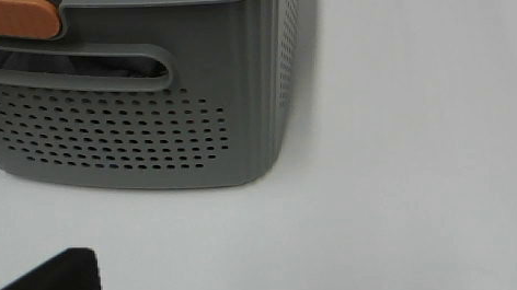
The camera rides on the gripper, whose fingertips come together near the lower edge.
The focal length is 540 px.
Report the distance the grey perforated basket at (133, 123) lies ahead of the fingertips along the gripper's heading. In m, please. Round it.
about 0.24 m
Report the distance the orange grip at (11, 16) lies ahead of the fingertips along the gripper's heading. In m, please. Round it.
about 0.19 m
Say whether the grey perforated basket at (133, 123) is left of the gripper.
yes
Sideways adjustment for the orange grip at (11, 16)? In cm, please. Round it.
15 cm to the left
